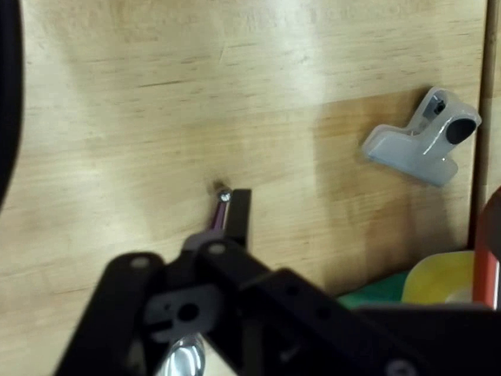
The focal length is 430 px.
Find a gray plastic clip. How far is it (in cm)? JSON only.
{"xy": [410, 148], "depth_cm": 31.4}
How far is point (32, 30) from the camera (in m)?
0.234
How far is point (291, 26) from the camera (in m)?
0.280
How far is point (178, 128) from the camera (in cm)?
27.7
